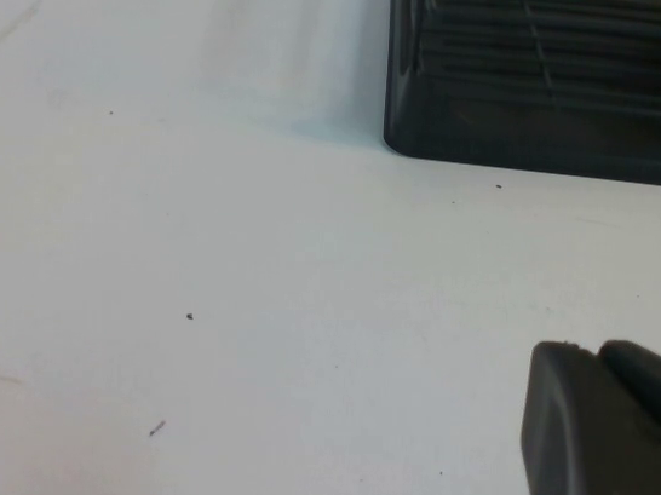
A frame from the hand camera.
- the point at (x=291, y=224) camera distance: 35.4 cm
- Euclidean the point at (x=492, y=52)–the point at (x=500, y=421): 22.2 cm
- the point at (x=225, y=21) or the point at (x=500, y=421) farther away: the point at (x=225, y=21)
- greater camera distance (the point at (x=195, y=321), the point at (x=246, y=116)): the point at (x=246, y=116)
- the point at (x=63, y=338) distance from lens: 30.7 cm
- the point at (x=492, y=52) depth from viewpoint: 41.5 cm
